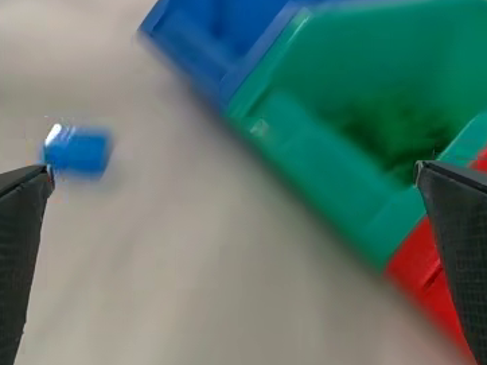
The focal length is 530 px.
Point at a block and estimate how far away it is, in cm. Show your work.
Location: (78, 150)
Edges: (44, 148), (111, 154)
Span in pixels = √((111 - 44)² + (154 - 148)²) = 67 px
Real span ≈ 3.3 cm
Distance from the camera = focal length × real span / span in pixels = 530 × 3.3 / 67 = 26.1 cm
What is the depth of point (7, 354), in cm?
7.8
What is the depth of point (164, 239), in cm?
23.3
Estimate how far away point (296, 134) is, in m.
0.239
